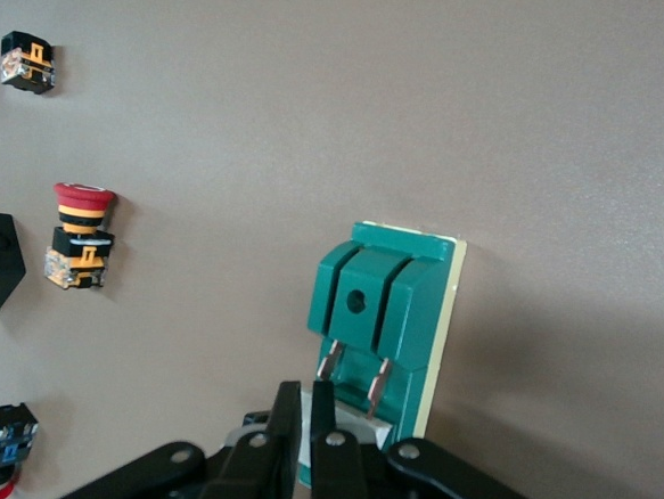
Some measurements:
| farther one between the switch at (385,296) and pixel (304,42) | Pixel (304,42). |
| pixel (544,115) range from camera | 176 mm. |
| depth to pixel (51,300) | 382 mm. |
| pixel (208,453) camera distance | 267 mm. |
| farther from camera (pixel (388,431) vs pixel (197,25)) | Pixel (197,25). |
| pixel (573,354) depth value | 165 mm. |
